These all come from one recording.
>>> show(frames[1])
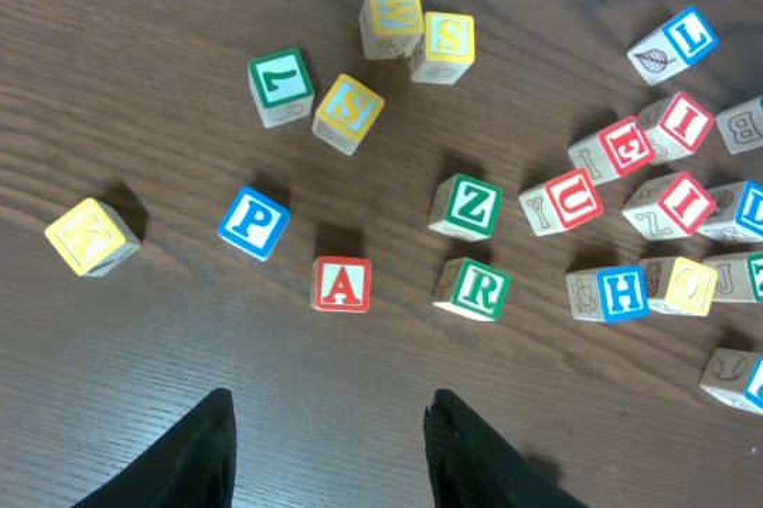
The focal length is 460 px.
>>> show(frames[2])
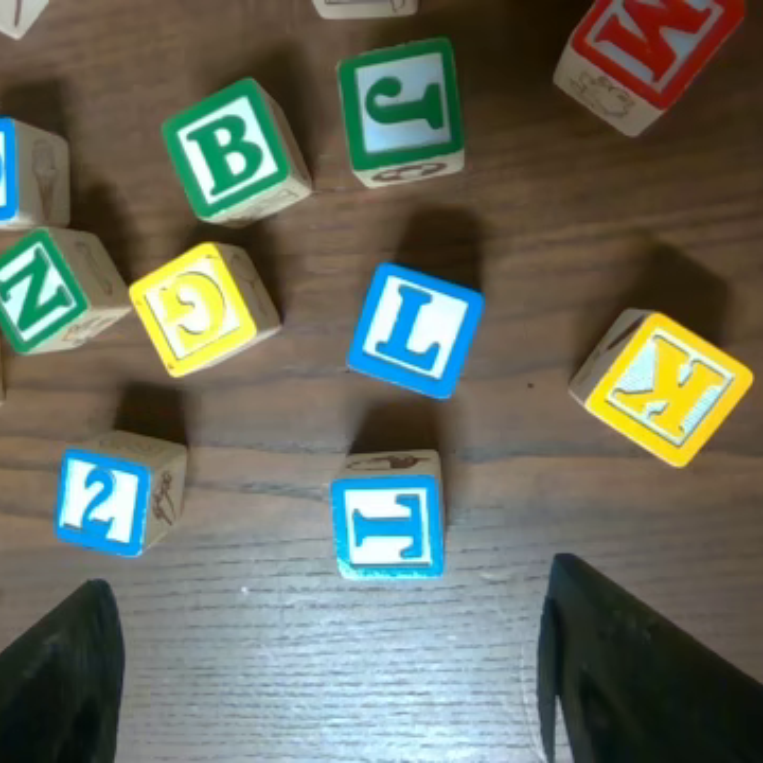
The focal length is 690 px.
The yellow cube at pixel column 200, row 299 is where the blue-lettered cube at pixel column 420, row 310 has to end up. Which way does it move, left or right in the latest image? Left.
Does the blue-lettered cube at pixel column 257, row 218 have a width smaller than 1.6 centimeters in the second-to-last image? No.
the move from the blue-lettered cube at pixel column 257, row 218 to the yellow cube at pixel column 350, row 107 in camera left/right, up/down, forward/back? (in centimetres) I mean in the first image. Right: 5.1 centimeters / up: 6.4 centimeters / forward: 1.1 centimeters.
